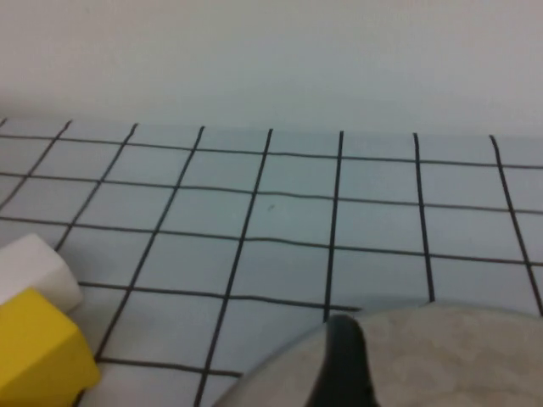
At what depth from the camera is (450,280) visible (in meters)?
0.268

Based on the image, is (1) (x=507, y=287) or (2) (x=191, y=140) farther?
(2) (x=191, y=140)

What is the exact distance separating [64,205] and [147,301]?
3.93 inches

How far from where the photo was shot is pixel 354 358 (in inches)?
3.72

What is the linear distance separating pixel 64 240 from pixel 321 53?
0.200m

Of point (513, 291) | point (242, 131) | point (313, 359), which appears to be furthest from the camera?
point (242, 131)

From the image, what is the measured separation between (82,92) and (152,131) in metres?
0.059

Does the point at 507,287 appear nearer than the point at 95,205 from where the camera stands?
Yes

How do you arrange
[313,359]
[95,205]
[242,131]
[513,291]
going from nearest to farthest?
[313,359], [513,291], [95,205], [242,131]

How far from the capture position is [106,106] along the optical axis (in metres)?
0.387

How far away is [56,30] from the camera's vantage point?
354mm

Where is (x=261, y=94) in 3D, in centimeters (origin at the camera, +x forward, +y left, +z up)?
(36.7, 0.6, 8.6)

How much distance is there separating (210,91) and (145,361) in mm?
207

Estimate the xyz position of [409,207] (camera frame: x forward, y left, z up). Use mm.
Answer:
(311, -84, 4)

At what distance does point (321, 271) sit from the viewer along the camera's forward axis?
0.273 meters

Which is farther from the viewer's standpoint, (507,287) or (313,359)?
(507,287)

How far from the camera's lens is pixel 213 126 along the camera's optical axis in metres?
0.385

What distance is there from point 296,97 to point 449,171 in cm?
11.6

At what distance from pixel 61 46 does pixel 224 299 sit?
22.5 centimetres

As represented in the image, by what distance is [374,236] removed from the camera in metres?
0.293

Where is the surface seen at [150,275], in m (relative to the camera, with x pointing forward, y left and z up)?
(0.272, 0.063, -0.032)

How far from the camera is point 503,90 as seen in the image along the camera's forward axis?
0.347 metres

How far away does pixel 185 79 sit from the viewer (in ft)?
1.200
